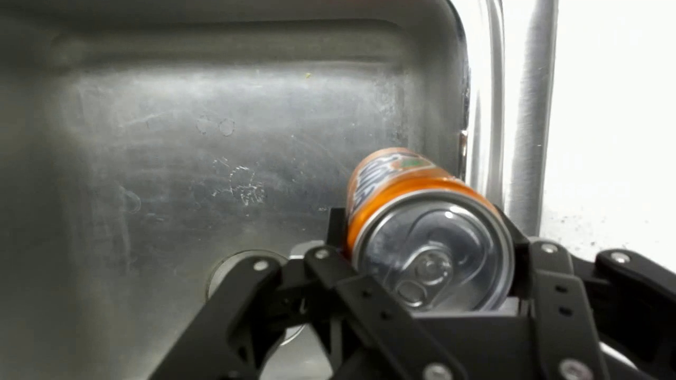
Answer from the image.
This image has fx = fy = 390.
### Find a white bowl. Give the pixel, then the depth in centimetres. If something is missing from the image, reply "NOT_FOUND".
NOT_FOUND

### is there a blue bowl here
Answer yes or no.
no

